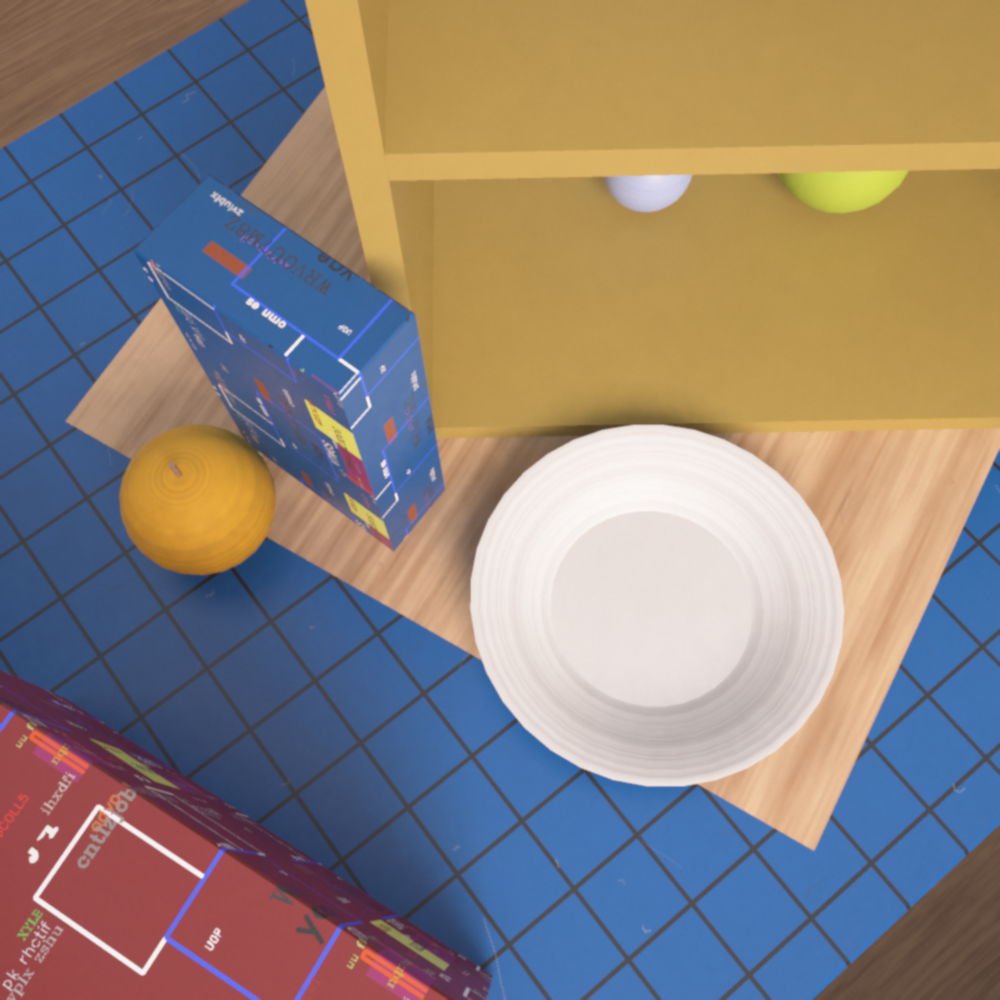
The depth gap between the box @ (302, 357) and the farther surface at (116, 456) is 16.3 cm.
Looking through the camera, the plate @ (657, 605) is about 46.7 cm away.
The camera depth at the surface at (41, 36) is 160.2 cm.
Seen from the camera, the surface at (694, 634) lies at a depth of 46.2 cm.
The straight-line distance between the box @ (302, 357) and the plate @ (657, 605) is 20.4 cm.
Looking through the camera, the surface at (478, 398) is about 49.2 cm away.
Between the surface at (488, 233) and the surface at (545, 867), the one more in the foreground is the surface at (545, 867).
